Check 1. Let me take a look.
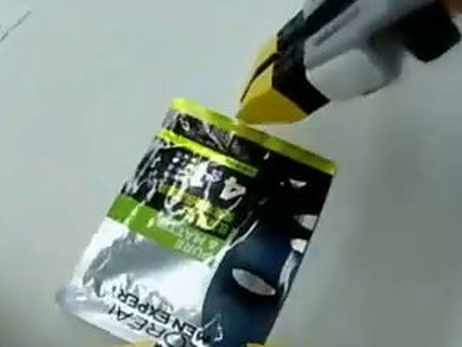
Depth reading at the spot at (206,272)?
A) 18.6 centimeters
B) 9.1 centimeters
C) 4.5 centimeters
A)

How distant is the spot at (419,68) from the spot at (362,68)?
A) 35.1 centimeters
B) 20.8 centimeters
B)

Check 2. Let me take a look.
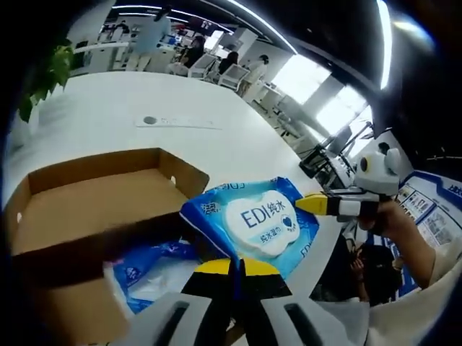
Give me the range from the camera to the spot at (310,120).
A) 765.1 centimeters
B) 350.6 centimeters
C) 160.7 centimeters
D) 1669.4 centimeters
B)

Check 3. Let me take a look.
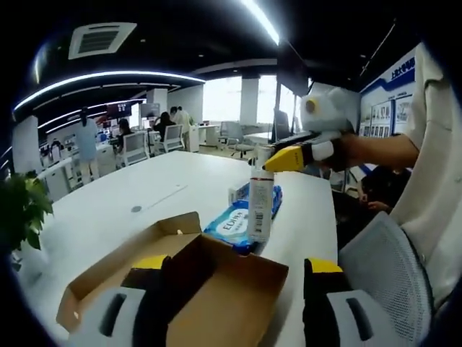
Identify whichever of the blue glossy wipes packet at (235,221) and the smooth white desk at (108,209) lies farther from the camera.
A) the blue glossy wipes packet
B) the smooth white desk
B)

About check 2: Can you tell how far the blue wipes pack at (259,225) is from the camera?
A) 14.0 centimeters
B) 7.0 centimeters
A)

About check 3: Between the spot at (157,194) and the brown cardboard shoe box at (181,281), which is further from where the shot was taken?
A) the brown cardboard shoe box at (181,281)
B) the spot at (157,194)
B)

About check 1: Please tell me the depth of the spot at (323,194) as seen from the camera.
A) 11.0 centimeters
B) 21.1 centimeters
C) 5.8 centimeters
B)

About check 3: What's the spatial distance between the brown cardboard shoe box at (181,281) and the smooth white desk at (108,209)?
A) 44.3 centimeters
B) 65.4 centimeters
A)

